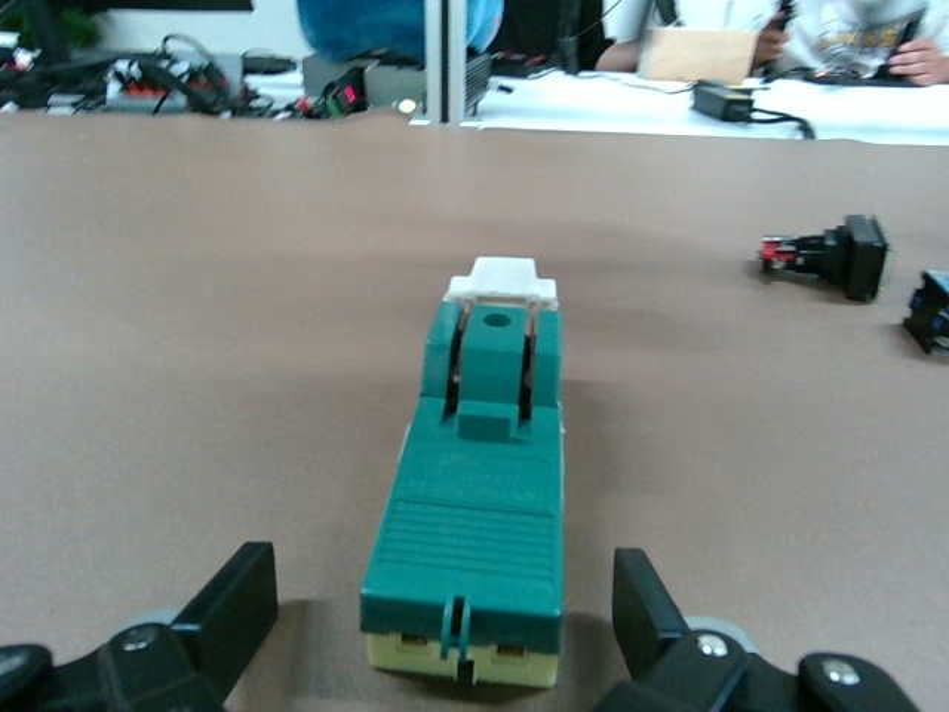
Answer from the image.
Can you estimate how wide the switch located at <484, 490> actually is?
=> 0.042 m
